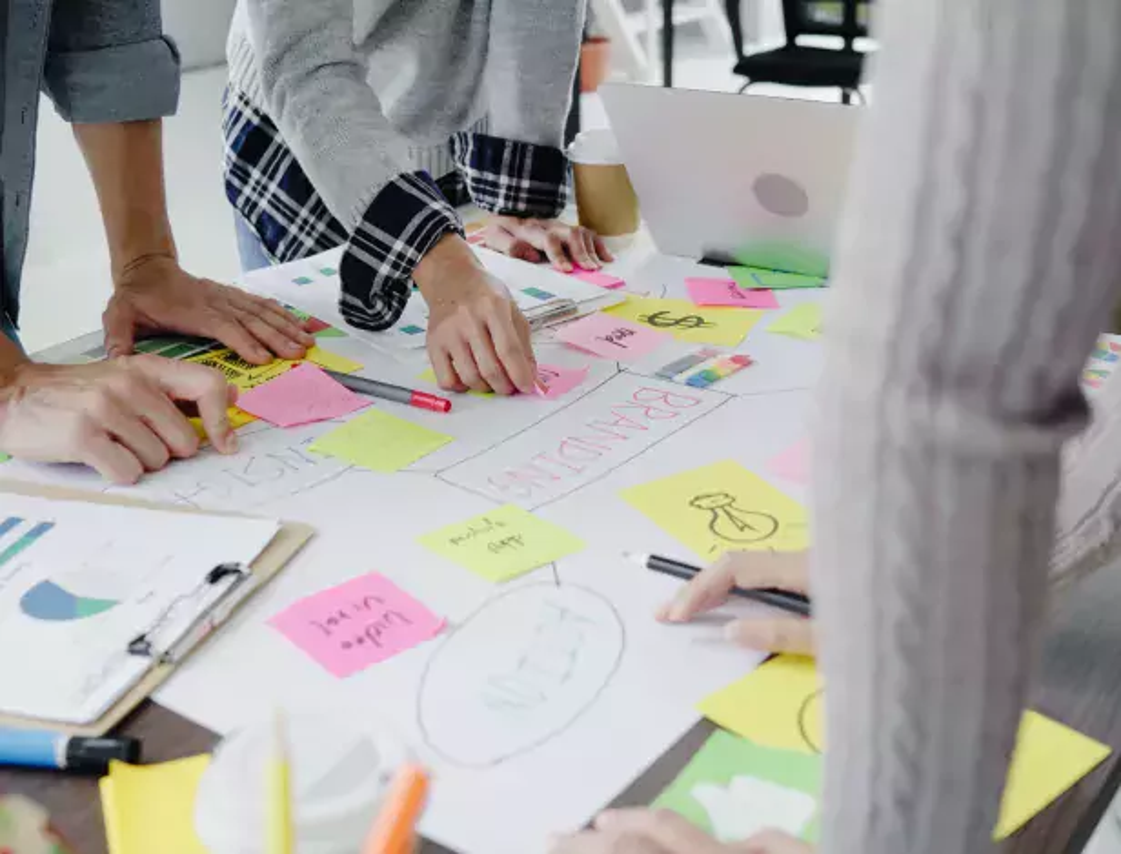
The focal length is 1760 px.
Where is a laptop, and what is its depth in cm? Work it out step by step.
Location: (736, 173)
Edge pixels: (612, 128), (839, 208)
Size in the image = sqrt((839 - 612)^2 + (208 - 128)^2) = 241 px
Actual size ≈ 20.9 cm
Depth = focal length * actual size / size in the image = 1760 * 20.9 / 241 = 152.6 cm
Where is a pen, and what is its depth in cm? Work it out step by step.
Location: (737, 590)
Edge pixels: (626, 554), (808, 609)
Size in the image = sqrt((808 - 626)^2 + (609 - 554)^2) = 190 px
Actual size ≈ 10.8 cm
Depth = focal length * actual size / size in the image = 1760 * 10.8 / 190 = 100.0 cm
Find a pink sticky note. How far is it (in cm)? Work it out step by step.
Location: (357, 623)
Edge pixels: (273, 627), (441, 618)
Size in the image = sqrt((441 - 273)^2 + (627 - 618)^2) = 168 px
Actual size ≈ 9.5 cm
Depth = focal length * actual size / size in the image = 1760 * 9.5 / 168 = 99.5 cm
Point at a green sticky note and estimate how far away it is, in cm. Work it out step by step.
Location: (747, 789)
Edge pixels: (666, 789), (818, 794)
Size in the image = sqrt((818 - 666)^2 + (794 - 789)^2) = 152 px
Actual size ≈ 7.5 cm
Depth = focal length * actual size / size in the image = 1760 * 7.5 / 152 = 86.8 cm
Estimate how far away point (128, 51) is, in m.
1.495
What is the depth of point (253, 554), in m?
1.056
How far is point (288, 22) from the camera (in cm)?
144.4
